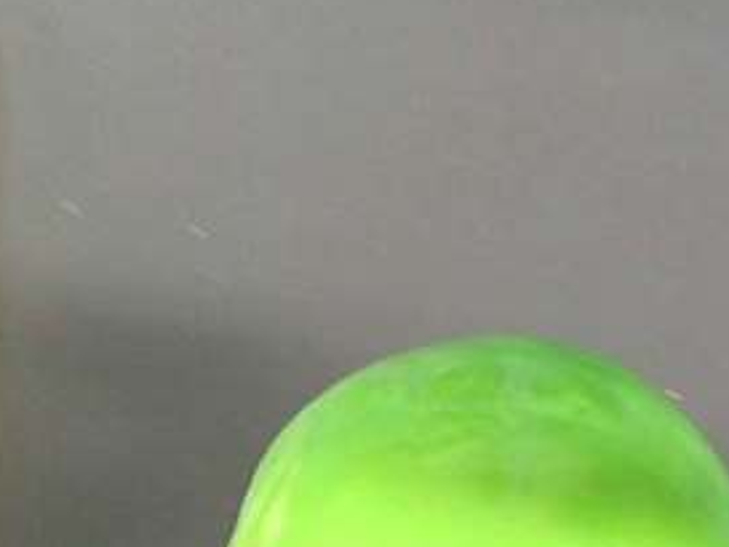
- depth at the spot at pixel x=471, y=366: 144 millimeters.
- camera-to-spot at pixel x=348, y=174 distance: 343 millimeters.
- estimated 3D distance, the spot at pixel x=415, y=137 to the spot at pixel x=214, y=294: 85 millimeters.
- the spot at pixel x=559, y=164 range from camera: 330 millimeters.
